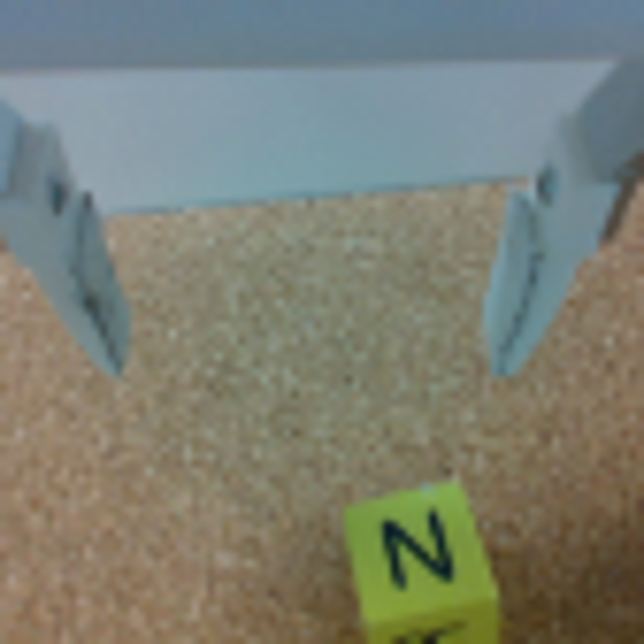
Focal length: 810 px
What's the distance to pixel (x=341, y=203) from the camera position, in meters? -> Estimated at 0.377 metres.
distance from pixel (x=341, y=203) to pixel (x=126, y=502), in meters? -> About 0.172 metres, straight-line.
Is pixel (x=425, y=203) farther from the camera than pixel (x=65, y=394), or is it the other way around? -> Pixel (x=425, y=203) is further.
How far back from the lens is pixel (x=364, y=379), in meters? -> Pixel (x=364, y=379) sits about 0.299 metres away.
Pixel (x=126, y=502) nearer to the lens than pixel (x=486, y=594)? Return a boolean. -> false
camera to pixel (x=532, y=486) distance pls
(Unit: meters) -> 0.258 metres or so.
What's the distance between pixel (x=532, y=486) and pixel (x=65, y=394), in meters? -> The distance is about 0.178 metres.
